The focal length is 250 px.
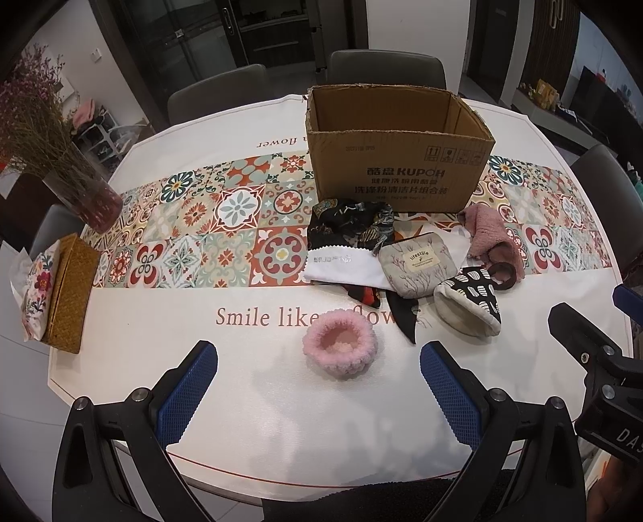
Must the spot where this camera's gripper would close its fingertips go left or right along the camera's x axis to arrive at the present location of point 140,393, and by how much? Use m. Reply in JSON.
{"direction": "left", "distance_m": 0.065}

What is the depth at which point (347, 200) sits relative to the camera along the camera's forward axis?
12.92 inches

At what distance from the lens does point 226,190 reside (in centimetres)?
43.6

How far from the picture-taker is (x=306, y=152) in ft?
1.493

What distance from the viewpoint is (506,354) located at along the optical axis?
9.97 inches

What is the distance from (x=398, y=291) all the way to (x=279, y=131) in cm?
45.2

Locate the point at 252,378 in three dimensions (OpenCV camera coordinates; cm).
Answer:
(-8.5, 13.4, 28.9)

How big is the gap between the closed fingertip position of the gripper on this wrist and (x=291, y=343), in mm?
184

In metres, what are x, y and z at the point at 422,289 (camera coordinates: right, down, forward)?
(0.124, 0.019, 0.276)

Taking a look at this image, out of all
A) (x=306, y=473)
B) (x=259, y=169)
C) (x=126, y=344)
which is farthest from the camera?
(x=259, y=169)

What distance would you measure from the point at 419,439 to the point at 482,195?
1.329ft

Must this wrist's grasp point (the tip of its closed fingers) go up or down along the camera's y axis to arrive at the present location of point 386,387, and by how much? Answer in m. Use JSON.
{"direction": "down", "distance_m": 0.102}

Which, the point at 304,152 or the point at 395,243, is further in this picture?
the point at 304,152

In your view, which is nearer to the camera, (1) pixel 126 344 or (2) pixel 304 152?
(1) pixel 126 344

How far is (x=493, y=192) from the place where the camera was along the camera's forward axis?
0.365m

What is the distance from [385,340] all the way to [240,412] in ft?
0.679

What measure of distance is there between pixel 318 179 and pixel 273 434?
1.079ft

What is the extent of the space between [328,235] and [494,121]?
641 millimetres

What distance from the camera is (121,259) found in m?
0.409

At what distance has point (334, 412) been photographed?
0.857 ft

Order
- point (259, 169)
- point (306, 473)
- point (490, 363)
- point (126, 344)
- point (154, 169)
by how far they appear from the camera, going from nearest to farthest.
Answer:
1. point (306, 473)
2. point (490, 363)
3. point (126, 344)
4. point (259, 169)
5. point (154, 169)

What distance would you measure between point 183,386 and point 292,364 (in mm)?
227

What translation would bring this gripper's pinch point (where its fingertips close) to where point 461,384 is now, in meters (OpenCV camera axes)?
(0.053, 0.006, -0.056)

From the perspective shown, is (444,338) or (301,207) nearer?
(444,338)

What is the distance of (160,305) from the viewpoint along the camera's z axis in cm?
35.0

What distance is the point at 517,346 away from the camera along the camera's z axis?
0.835ft

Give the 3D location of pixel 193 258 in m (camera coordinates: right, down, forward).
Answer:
(-0.210, -0.025, 0.379)
